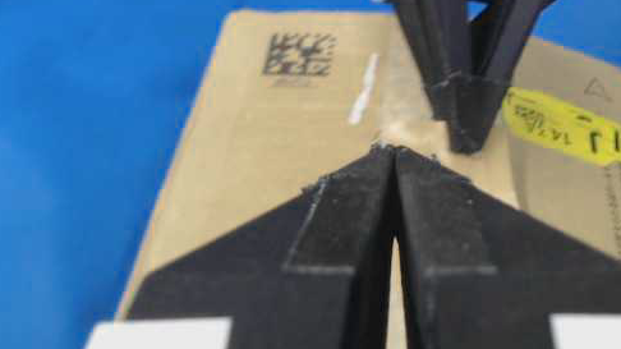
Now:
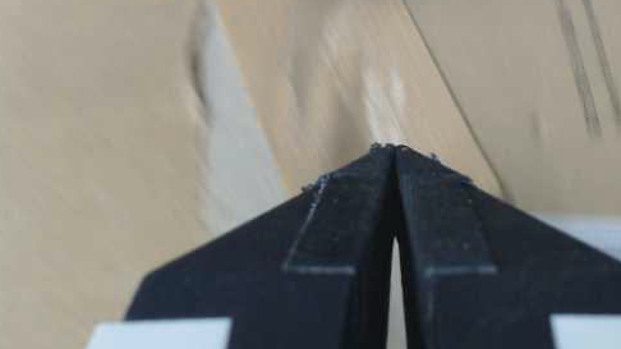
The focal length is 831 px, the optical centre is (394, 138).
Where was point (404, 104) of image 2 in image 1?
hidden
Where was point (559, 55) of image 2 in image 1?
[605, 218]
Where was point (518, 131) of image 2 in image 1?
hidden
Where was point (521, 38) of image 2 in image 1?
[582, 203]
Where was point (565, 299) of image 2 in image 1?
on the gripper
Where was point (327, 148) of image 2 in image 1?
hidden
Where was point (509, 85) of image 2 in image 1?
[571, 229]
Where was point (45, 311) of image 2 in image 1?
hidden
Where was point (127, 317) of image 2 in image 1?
on the gripper
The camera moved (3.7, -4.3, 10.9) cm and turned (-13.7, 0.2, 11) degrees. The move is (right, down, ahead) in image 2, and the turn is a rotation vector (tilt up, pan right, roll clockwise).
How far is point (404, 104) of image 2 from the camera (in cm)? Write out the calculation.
In image 1: hidden, so can't triangulate
Depth ≈ 20.9 cm
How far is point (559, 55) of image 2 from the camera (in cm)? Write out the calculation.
In image 1: (605, 218)
Lens distortion: small
With the camera's turn undone = (605, 218) rotated by (13.7, -0.2, -11) degrees = (597, -23)
Shift in y = -23 - 55 = -78 px
Pixels from centre = -23 - 138 = -161 px
Depth = (focal length × move down - pixels from centre × move ahead) / shift = (831 × (-4.3) - (-161) × 10.9) / (-78) = (-3573.3 - (-1754.9)) / (-78) = -1818.4 / (-78) = 23.3 cm
